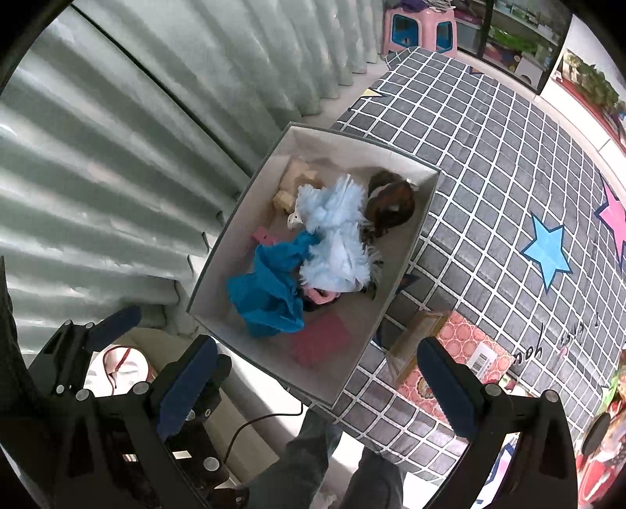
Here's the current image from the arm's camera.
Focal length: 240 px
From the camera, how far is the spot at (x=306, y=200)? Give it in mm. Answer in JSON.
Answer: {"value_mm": 264}
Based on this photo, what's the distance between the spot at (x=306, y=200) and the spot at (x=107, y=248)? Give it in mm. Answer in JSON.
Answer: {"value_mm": 736}
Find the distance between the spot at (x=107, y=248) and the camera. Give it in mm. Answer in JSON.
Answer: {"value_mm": 570}
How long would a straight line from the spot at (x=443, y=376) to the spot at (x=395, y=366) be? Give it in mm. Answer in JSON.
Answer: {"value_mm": 142}
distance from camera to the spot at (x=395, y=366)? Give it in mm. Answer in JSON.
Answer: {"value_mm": 209}
